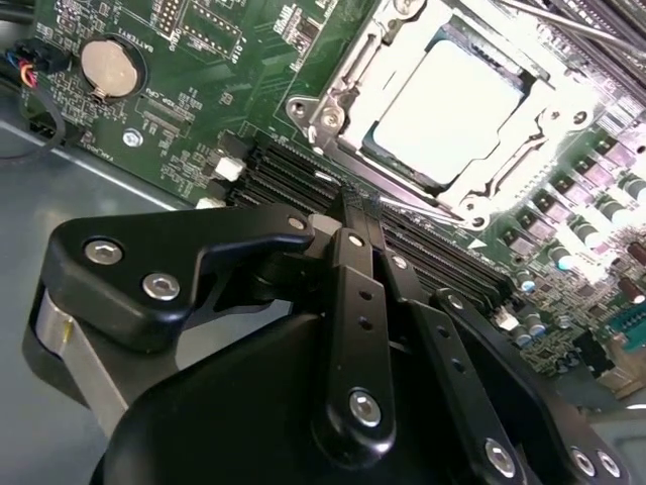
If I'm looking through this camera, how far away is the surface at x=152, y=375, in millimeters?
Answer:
67
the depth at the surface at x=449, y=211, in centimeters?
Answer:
17.6
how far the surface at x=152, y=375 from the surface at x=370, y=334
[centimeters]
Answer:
4.1
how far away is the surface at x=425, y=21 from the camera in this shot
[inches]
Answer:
5.2
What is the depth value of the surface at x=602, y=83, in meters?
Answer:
0.146
